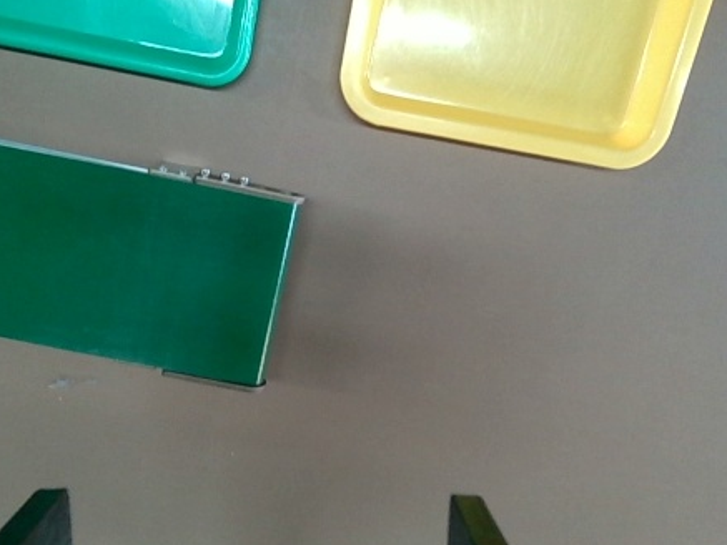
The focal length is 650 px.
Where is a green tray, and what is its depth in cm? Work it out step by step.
Location: (140, 265)
Endpoints: (1, 336), (36, 148)
Size in pixels = √((36 - 1)² + (336 - 148)²) = 191 px
True size ≈ 14.9 cm
Depth = focal length × true size / size in pixels = 650 × 14.9 / 191 = 50.7 cm
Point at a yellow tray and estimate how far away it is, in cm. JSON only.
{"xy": [531, 7], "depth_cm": 50.2}
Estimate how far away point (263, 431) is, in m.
0.602
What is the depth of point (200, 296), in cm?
49.3
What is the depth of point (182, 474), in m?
0.614
